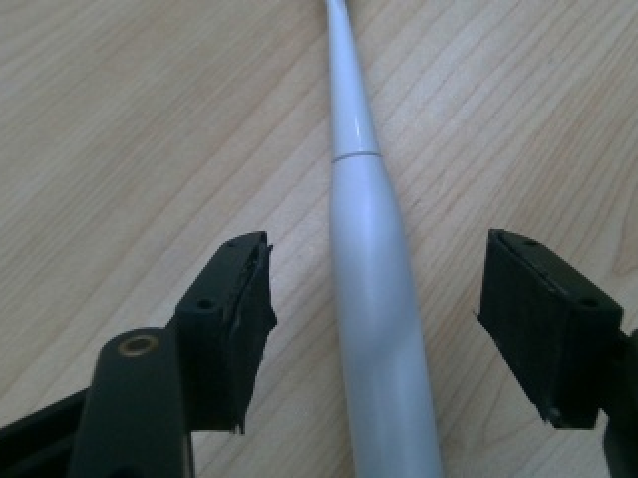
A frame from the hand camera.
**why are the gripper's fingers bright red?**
they're not red, they're black

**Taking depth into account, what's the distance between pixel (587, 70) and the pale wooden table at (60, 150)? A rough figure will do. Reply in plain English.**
Going straight from pixel (587, 70) to the pale wooden table at (60, 150) covers 191mm.

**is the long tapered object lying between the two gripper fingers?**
yes, it's between them

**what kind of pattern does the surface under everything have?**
it has streaky wood grain lines running across it.

